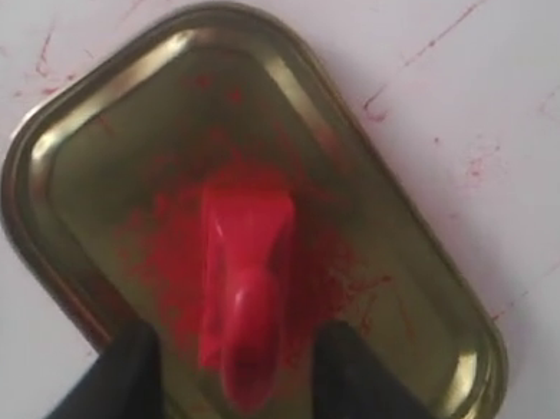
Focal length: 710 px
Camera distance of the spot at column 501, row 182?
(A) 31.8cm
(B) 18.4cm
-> (B) 18.4cm
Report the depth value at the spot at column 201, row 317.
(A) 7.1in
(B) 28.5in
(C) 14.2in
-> (A) 7.1in
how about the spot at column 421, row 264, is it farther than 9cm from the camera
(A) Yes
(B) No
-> (A) Yes
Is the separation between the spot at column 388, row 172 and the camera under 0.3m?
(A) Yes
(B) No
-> (A) Yes
